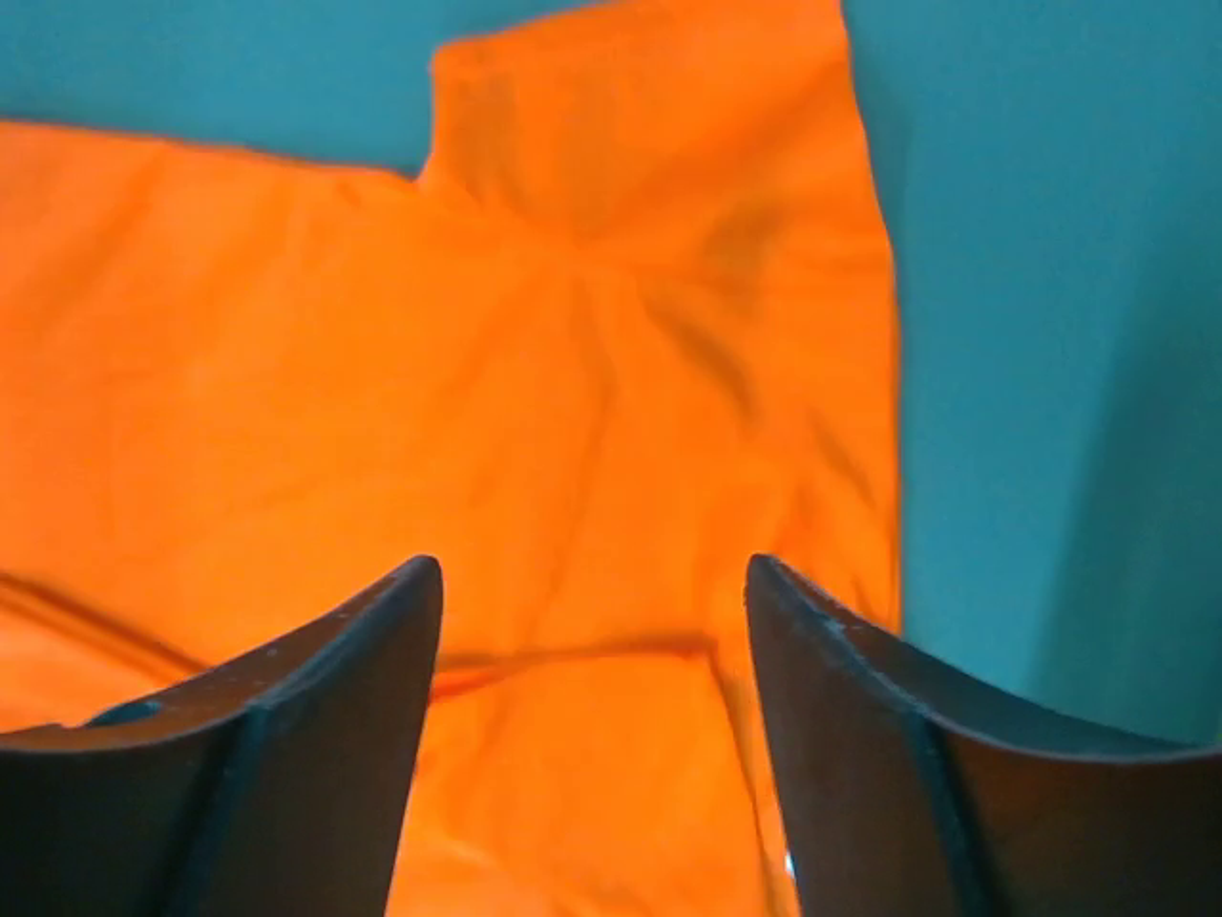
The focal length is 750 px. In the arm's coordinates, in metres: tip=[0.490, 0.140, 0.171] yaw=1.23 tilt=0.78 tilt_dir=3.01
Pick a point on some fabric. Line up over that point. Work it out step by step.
Fabric: pixel (579, 363)
Going straight down, the gripper lands at: (671, 474)
Offset right in the picture ≈ -0.036 m
Offset up in the picture ≈ 0.042 m
Picture right, in the arm's axes = (cos(yaw), sin(yaw)) = (cos(1.23), sin(1.23)) = (0.334, 0.942)
Picture up, in the arm's axes = (-sin(yaw), cos(yaw)) = (-0.942, 0.334)
Move = offset right × picture right + offset up × picture up = -0.036 × (0.334, 0.942) + 0.042 × (-0.942, 0.334) = (-0.052, -0.020) m
Target = tip + move = (0.490, 0.140) + (-0.052, -0.020) = (0.438, 0.120) m
Length of the move = √((-0.052)² + (-0.020)²) = 0.056 m
Lined up before the move (within 0.02 m)? 0.056 ≥ 0.02, so no
